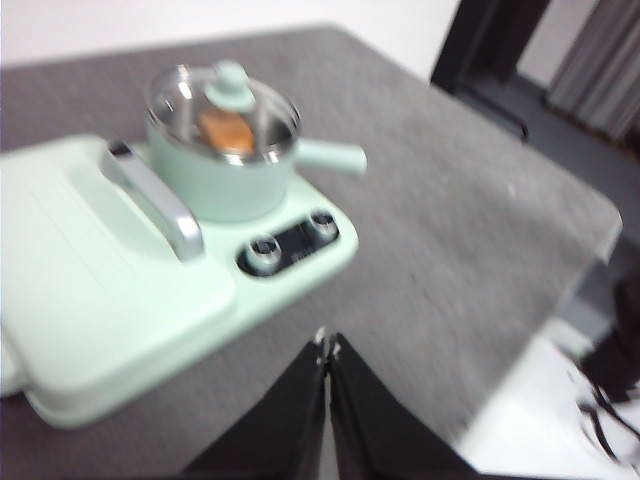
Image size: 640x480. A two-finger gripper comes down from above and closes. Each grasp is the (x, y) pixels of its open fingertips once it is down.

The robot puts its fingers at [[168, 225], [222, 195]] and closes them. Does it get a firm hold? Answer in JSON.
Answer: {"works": false, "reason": "finger_hits_object"}

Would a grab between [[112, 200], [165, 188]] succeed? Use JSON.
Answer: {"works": true}

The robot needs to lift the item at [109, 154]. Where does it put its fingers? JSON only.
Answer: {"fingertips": [[118, 225], [192, 202]]}

